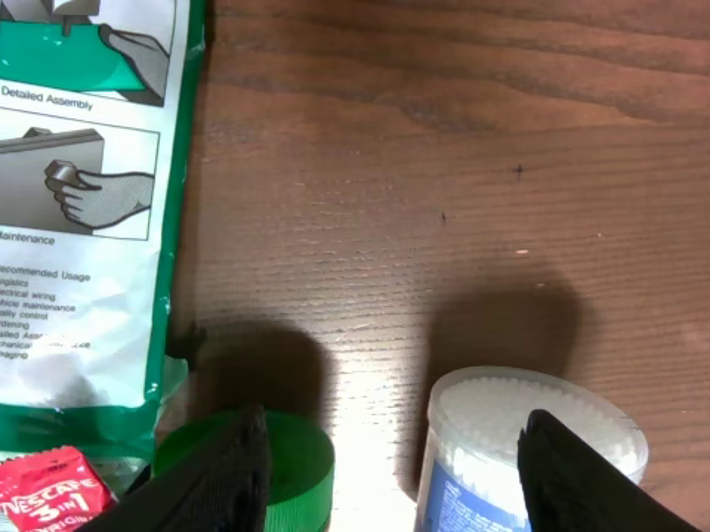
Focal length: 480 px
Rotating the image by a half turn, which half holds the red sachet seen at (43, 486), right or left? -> right
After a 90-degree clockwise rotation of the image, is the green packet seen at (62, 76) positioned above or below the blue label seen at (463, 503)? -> above
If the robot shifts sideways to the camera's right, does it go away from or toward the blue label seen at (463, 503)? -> toward
